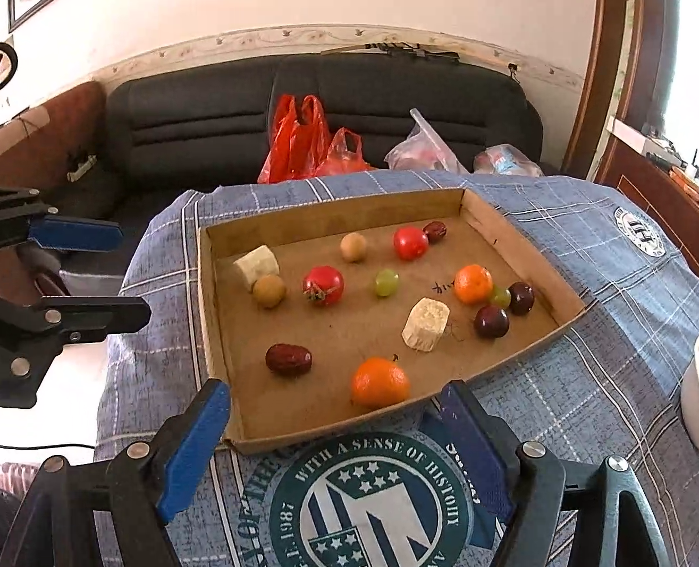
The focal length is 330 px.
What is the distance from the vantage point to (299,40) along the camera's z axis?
105.9 cm

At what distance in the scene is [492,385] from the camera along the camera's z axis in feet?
0.733

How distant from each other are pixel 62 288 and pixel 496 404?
1304 mm

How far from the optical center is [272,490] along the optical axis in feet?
0.531

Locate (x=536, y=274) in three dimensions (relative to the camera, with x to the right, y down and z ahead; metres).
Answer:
(0.186, -0.011, 0.287)

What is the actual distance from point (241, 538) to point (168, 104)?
4.520ft

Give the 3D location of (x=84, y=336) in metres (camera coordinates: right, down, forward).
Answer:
(-0.102, 0.020, 0.095)

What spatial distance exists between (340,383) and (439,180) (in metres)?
0.333

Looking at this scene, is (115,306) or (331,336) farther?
(331,336)

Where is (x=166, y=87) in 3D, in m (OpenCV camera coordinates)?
(-0.714, -0.796, 0.983)

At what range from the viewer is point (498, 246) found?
0.333m

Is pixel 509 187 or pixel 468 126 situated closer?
pixel 509 187

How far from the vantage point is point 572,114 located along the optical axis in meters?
1.151

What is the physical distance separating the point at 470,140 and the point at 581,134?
55.7 centimetres

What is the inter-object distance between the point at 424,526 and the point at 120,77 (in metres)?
1.854

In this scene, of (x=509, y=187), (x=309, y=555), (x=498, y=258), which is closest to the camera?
(x=309, y=555)

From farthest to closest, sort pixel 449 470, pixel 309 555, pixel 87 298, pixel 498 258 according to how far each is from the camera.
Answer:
pixel 498 258 → pixel 449 470 → pixel 309 555 → pixel 87 298

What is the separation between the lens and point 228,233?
0.293 meters

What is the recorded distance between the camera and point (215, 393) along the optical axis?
0.330 feet

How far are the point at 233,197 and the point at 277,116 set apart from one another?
2.526 feet

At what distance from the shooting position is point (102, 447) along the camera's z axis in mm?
158

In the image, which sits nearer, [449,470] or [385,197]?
[449,470]

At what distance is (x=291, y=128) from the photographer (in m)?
0.958
